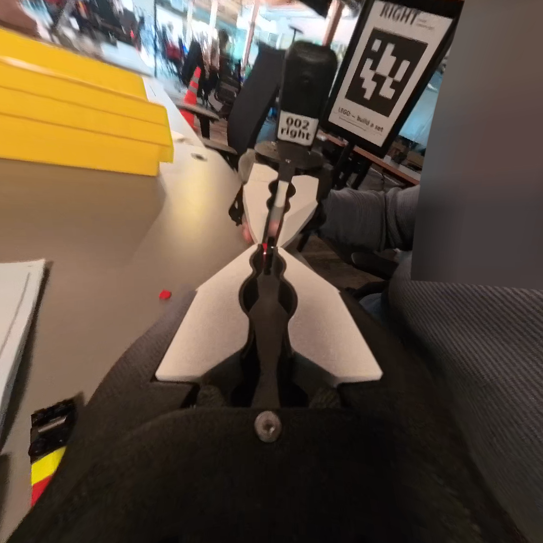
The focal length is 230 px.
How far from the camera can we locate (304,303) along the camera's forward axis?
0.090 m

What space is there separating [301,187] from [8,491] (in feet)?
0.800

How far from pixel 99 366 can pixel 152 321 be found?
0.143 ft

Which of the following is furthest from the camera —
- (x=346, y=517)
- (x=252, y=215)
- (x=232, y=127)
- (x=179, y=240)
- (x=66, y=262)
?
(x=232, y=127)

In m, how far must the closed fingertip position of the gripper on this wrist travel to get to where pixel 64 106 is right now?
0.311

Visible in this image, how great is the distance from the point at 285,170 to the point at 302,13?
703.5cm

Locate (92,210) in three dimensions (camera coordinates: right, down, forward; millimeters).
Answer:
(-199, -67, 253)

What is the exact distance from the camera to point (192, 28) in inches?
176.73

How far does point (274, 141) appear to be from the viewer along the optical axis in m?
0.253

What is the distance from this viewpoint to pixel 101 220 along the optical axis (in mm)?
246

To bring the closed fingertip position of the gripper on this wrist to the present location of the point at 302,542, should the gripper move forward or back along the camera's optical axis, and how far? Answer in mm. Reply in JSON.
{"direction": "back", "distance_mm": 116}

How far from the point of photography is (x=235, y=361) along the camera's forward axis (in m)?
0.068

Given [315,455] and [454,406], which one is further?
[454,406]

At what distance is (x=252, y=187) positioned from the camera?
7.38 inches

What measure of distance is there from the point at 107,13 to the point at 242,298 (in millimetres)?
4015

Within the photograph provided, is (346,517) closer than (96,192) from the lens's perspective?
Yes

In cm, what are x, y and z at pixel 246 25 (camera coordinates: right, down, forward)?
(-53.3, -524.7, 485.0)

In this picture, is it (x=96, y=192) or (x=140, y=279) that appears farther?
(x=96, y=192)

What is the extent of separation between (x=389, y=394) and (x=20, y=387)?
0.600 ft

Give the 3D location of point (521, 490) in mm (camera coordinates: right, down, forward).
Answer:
(172, 150, 157)

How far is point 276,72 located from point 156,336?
1206 millimetres

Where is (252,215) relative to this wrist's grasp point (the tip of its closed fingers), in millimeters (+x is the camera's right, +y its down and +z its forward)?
(-14, -27, 17)

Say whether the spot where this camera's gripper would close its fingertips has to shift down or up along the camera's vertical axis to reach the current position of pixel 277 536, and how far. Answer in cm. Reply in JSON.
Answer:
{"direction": "down", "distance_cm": 5.8}

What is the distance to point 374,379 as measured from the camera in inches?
2.51

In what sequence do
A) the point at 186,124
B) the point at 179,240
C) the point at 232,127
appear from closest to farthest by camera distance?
the point at 179,240, the point at 186,124, the point at 232,127

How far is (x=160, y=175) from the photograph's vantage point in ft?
1.225

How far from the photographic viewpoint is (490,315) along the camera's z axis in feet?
0.619
